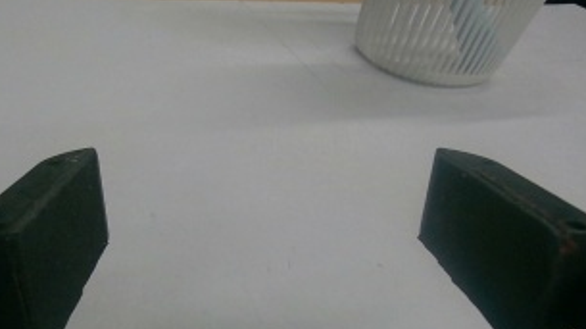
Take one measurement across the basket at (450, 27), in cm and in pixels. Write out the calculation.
Physical span ≈ 12.8 cm
Edges: (356, 27), (527, 27)
Apparent span = 527 − 356 = 171 px
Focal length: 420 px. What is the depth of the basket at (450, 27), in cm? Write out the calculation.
Distance = focal length × physical span / apparent span = 420 × 12.8 / 171 = 31.4 cm
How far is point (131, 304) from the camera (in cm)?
15.1
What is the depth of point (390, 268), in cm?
18.6
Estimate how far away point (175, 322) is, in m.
0.15
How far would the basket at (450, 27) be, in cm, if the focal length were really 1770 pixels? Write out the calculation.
Distance = focal length × physical span / apparent span = 1770 × 12.8 / 171 = 132.5 cm
